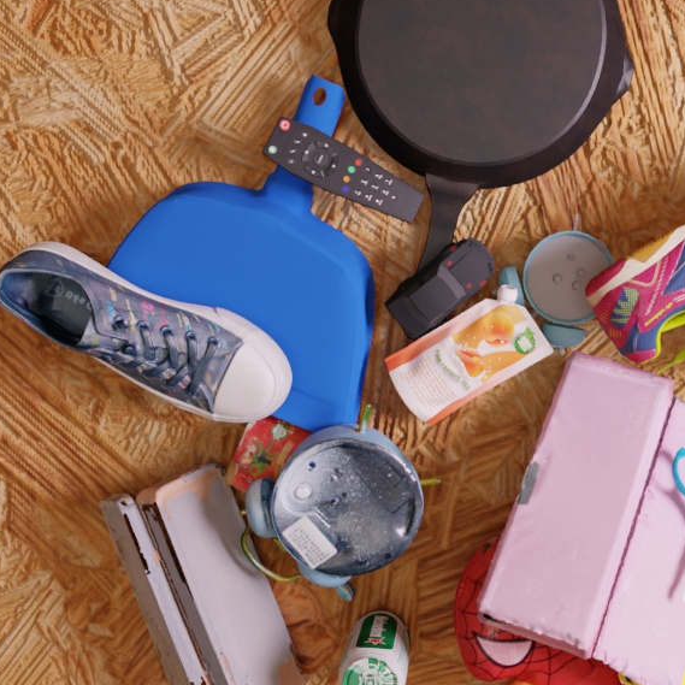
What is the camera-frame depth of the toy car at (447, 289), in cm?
86.3
